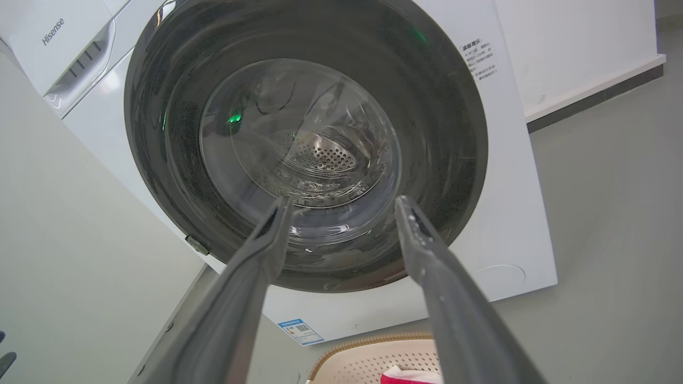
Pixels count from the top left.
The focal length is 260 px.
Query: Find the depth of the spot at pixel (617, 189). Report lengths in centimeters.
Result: 59.4 cm
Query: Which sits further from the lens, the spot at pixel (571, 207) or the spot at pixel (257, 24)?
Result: the spot at pixel (571, 207)
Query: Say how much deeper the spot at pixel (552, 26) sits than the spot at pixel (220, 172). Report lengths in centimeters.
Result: 28.6 cm
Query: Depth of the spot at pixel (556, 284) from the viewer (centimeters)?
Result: 52.0 cm
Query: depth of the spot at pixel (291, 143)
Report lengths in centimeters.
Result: 41.9 cm
